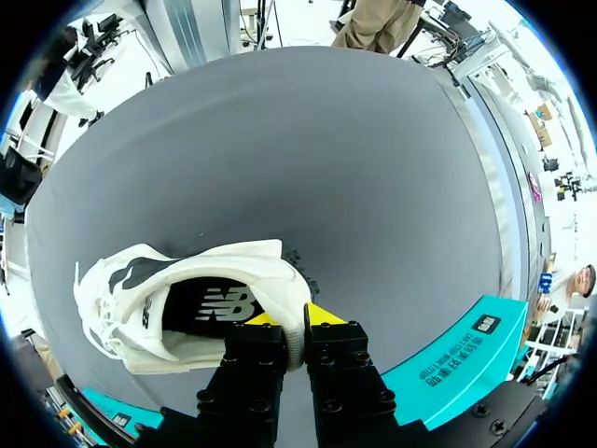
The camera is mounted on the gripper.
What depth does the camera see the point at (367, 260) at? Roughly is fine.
26 cm
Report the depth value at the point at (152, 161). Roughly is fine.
24 cm
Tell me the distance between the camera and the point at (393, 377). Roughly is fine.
23 cm
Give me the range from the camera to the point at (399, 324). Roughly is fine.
26 cm
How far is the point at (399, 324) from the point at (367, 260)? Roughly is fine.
13 cm
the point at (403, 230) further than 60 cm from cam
No
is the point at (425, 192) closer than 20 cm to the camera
No
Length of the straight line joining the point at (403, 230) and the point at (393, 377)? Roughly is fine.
25 cm
